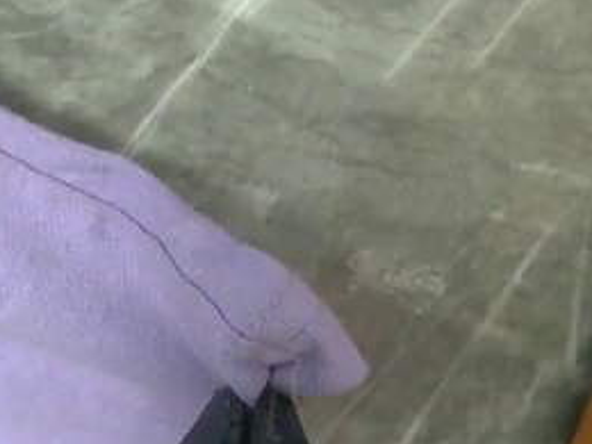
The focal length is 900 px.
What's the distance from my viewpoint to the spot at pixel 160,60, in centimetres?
The camera is 22.5 cm from the spot at pixel 160,60.
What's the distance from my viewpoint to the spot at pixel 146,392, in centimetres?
The camera is 18.6 cm from the spot at pixel 146,392.
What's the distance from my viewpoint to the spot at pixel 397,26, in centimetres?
The camera is 24.3 cm from the spot at pixel 397,26.
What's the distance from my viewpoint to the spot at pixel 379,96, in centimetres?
The camera is 24.4 cm from the spot at pixel 379,96.
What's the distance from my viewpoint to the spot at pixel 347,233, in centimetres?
The camera is 24.7 cm from the spot at pixel 347,233.
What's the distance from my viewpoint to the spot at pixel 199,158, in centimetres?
The camera is 23.1 cm from the spot at pixel 199,158.
